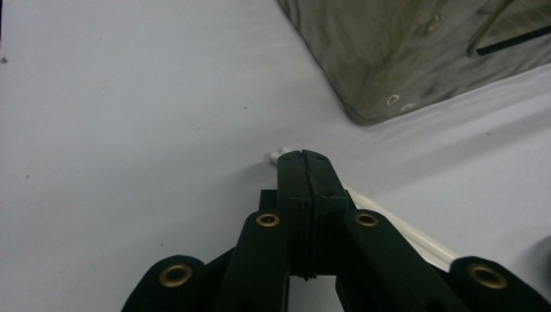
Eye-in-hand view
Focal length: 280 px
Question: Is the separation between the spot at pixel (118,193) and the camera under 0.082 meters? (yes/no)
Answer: no

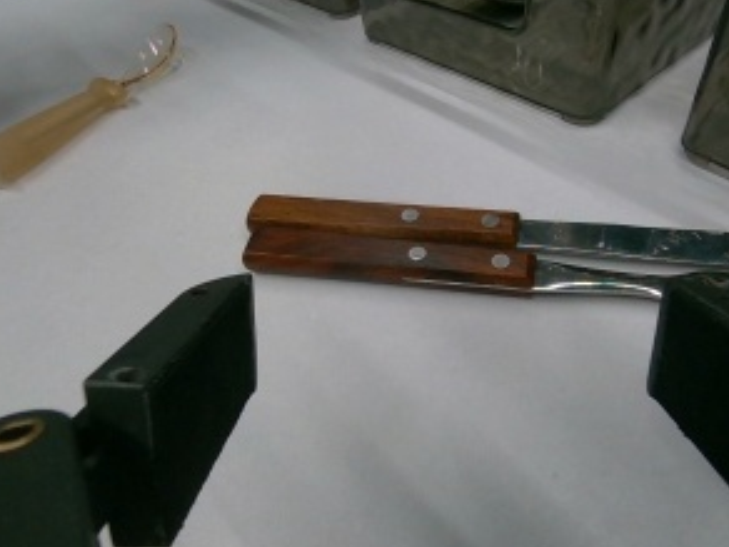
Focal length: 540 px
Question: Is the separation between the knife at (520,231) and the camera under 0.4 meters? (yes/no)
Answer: yes

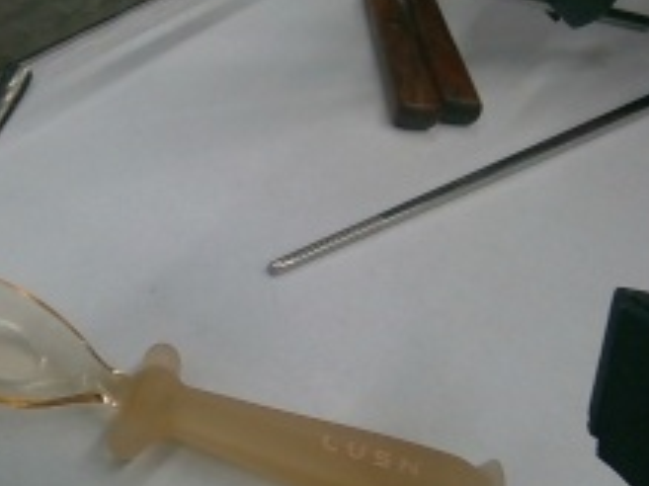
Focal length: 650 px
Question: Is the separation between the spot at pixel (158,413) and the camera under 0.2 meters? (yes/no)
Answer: yes

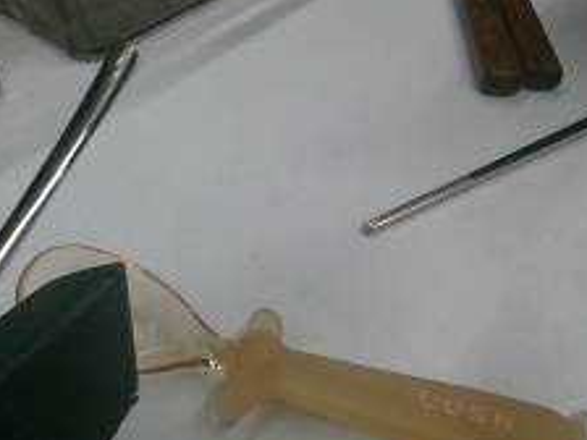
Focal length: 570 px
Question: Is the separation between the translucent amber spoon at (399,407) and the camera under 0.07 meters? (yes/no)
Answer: no

